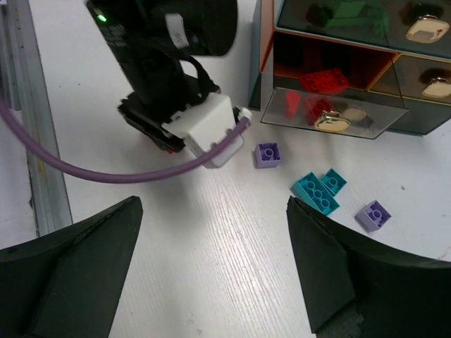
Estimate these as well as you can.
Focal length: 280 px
Query: Nudging the teal plastic brick at pixel <309, 188> sideways with fingers on its right side in the camera's view: toward the gripper or away from the gripper?
Result: toward the gripper
Query: Say the teal plastic brick at pixel <309, 188> is blown rightward. Does it drift toward the middle or the edge of the image?
Result: the edge
